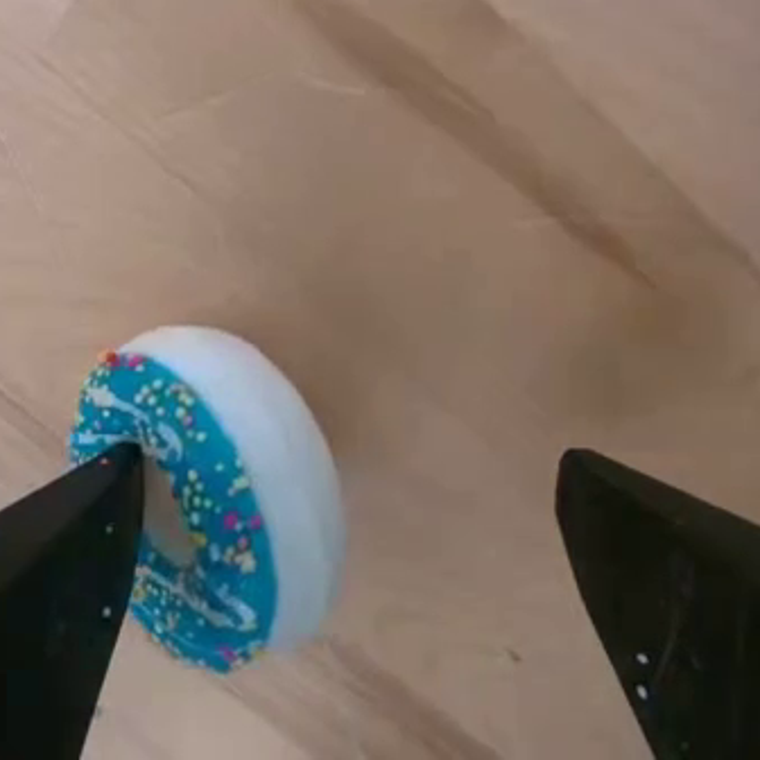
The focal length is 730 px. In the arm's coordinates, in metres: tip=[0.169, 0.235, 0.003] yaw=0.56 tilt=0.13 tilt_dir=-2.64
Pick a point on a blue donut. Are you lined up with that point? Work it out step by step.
Blue donut: at (209, 501)
Where the gripper would land: (368, 432)
Error right in the picture ≈ -0.022 m
Error up in the picture ≈ -0.001 m
Picture right, in the arm's axes = (cos(yaw), sin(yaw)) = (cos(0.56), sin(0.56)) = (0.847, 0.531)
Picture up, in the arm's axes = (-sin(yaw), cos(yaw)) = (-0.531, 0.847)
Move = error right × picture right + error up × picture up = -0.022 × (0.847, 0.531) + (-0.001) × (-0.531, 0.847) = (-0.018, -0.013) m
Goal = tip + move = (0.169, 0.235) + (-0.018, -0.013) = (0.151, 0.222) m
Distance to move = √((-0.018)² + (-0.013)²) = 0.022 m
Lined up (within 0.02 m)? 0.022 ≥ 0.02, so no
